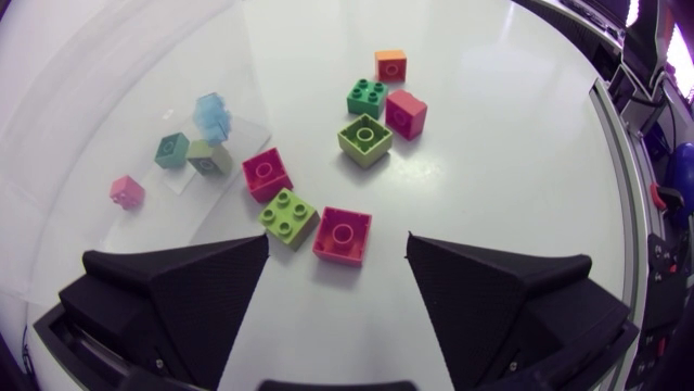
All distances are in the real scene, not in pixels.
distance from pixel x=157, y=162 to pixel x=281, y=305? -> 12.6 centimeters
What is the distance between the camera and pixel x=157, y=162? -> 12.5 centimeters
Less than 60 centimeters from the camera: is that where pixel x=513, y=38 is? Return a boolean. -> true
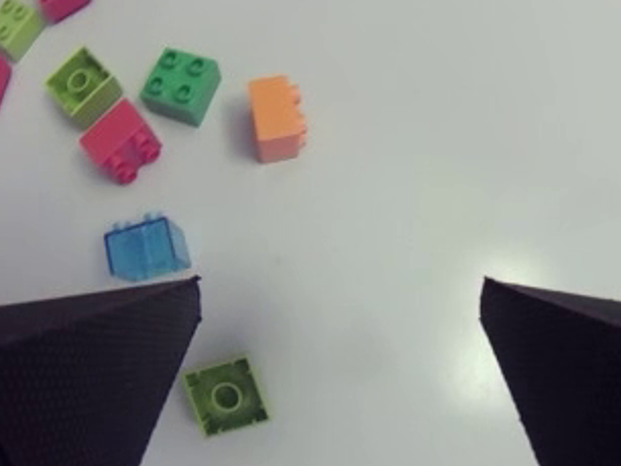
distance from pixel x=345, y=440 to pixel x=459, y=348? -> 7.2 centimeters
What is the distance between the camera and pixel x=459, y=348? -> 21.9 centimeters
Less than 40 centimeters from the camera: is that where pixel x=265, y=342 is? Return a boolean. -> true
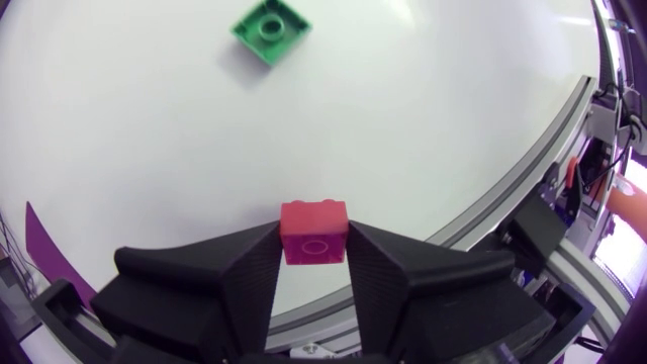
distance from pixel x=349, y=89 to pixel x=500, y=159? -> 17.2 centimeters
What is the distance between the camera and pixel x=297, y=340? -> 16.8 centimeters
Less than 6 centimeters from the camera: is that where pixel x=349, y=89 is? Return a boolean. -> false
